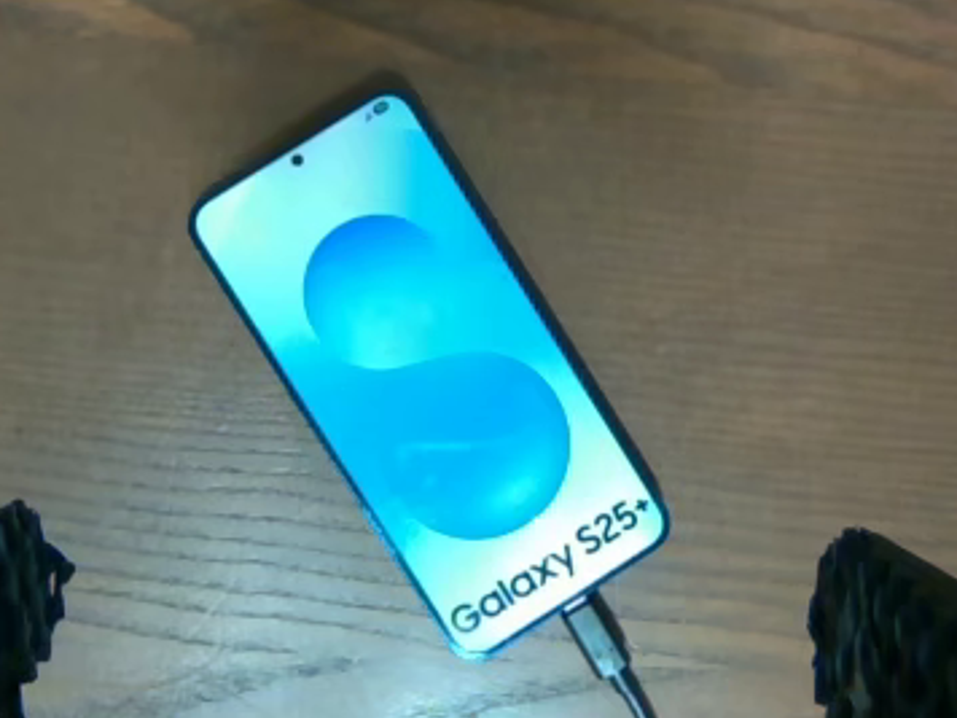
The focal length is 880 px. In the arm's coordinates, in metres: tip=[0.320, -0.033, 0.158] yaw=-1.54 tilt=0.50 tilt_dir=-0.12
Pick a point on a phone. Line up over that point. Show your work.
Phone: pixel (364, 262)
Going straight down, the gripper lands at: (386, 411)
Offset right in the picture ≈ -0.008 m
Offset up in the picture ≈ 0.043 m
Picture right, in the arm's axes = (cos(yaw), sin(yaw)) = (cos(-1.54), sin(-1.54)) = (0.031, -1.000)
Picture up, in the arm's axes = (-sin(yaw), cos(yaw)) = (1.000, 0.031)
Move = offset right * picture right + offset up * picture up = -0.008 * (0.031, -1.000) + 0.043 * (1.000, 0.031) = (0.043, 0.009) m
Target = tip + move = (0.320, -0.033) + (0.043, 0.009) = (0.363, -0.024) m
Length of the move = sqrt(0.043^2 + 0.009^2) = 0.044 m
Lined up to begin with (within 0.02 m)? 0.044 >= 0.02, so no
